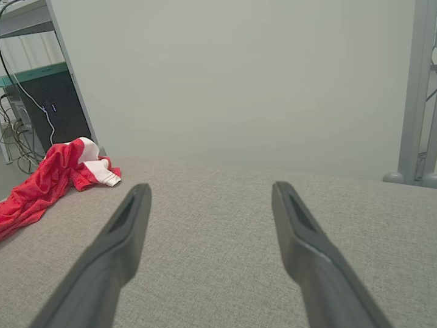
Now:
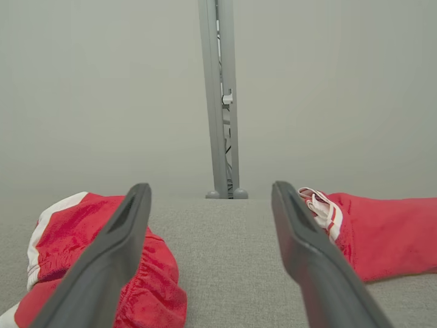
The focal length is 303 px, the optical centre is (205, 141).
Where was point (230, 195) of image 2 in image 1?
[419, 180]
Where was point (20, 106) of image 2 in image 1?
[183, 66]
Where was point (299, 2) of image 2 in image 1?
out of view
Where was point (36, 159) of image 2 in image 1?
[194, 120]
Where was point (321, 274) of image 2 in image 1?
on the gripper
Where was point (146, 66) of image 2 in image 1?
[328, 15]
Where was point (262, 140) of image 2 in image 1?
out of view
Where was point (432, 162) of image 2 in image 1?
out of view
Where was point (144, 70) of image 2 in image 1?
[324, 20]
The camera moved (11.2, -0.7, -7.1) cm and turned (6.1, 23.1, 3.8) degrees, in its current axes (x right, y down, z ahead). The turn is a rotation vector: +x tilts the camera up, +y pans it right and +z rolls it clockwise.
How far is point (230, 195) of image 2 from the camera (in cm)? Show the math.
Match in image 1: (419, 180)
Lens distortion: too large to triangulate
Depth ≈ 82.2 cm
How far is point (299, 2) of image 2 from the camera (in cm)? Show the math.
Match in image 1: out of view, so can't triangulate
Depth ≈ 63.6 cm
